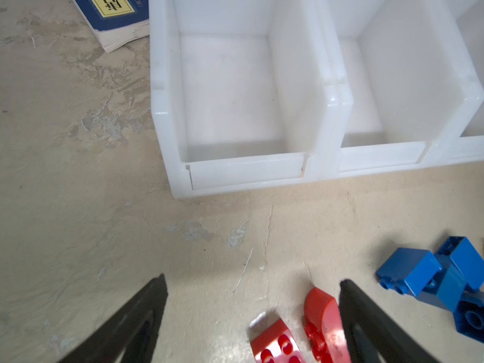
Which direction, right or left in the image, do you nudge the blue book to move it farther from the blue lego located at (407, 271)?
left
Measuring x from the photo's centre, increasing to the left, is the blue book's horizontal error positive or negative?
positive
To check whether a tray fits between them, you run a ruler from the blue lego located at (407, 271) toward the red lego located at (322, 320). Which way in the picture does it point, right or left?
left
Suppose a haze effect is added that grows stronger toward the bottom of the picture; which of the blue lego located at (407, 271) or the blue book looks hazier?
the blue lego
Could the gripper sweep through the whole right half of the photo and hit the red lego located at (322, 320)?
yes
